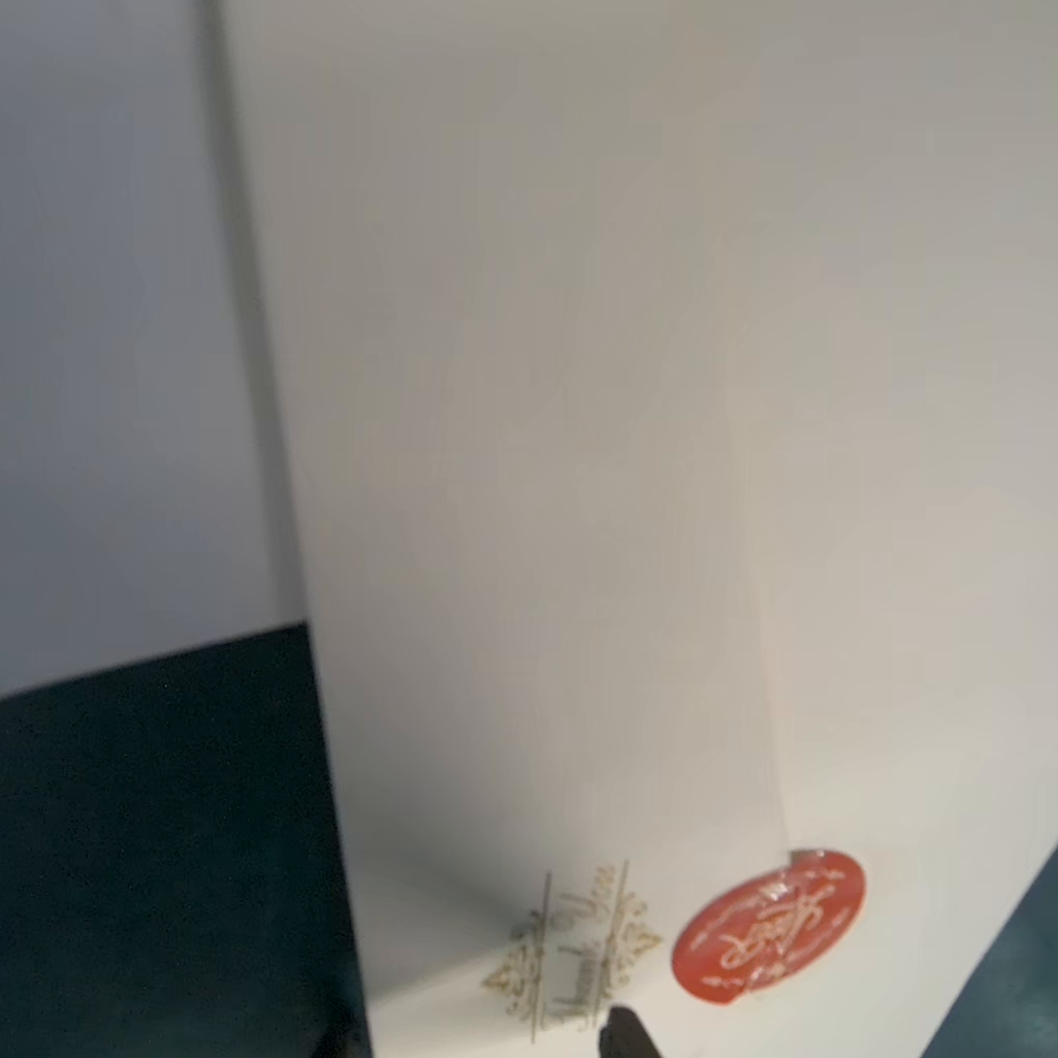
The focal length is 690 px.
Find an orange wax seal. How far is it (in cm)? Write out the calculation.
Position in the image: (768, 927)
Edge pixels: (678, 981), (863, 872)
Apparent size = √((863 - 678)² + (981 - 872)²) = 215 px
Physical size ≈ 3.1 cm
Distance = focal length × physical size / apparent size = 690 × 3.1 / 215 = 9.9 cm
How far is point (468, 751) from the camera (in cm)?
7.1
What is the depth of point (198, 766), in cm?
6.4
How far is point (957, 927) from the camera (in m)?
0.12
